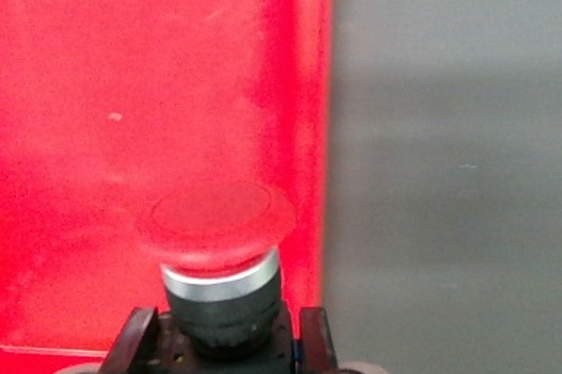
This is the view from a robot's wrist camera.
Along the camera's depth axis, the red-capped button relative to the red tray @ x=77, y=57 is closer.
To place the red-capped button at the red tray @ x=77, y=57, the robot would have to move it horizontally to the left in the image.
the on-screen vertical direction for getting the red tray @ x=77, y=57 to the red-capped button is down
